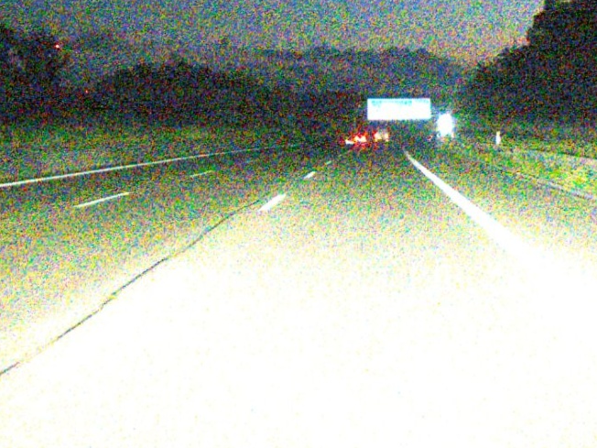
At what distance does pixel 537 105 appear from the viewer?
7291cm

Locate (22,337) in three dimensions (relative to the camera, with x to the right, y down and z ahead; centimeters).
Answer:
(-202, 79, 1108)

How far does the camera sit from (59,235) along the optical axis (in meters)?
21.0

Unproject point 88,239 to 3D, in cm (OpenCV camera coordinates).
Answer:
(-285, 19, 2046)

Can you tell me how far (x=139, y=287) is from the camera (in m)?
14.4

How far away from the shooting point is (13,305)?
1314 cm

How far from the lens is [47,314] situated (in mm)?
12396

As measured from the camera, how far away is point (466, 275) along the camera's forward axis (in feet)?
51.4

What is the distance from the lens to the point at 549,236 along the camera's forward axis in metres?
20.8

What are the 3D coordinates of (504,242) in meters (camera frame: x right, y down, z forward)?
(2.75, 0.23, 19.71)

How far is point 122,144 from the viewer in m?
61.6

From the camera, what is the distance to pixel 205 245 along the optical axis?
1939 cm

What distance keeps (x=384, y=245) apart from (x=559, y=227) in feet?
15.5
